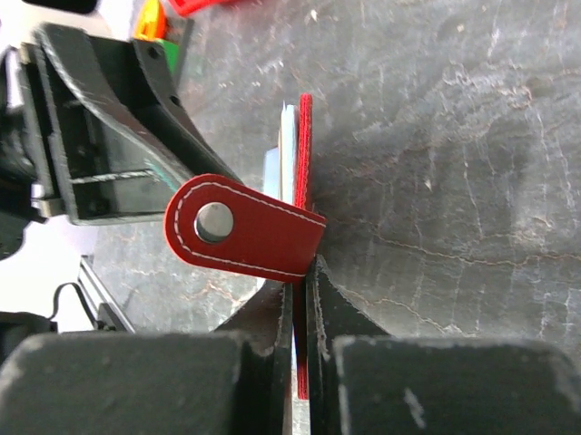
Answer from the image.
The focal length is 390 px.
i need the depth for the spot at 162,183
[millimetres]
191 mm.
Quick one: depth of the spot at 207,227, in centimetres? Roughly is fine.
10 cm.
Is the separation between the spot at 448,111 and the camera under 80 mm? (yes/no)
no
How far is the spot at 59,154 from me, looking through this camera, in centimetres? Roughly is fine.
About 20 cm.
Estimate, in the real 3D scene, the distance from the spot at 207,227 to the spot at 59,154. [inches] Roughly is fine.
Close to 6 in.
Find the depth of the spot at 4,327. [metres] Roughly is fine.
0.44 m from the camera.
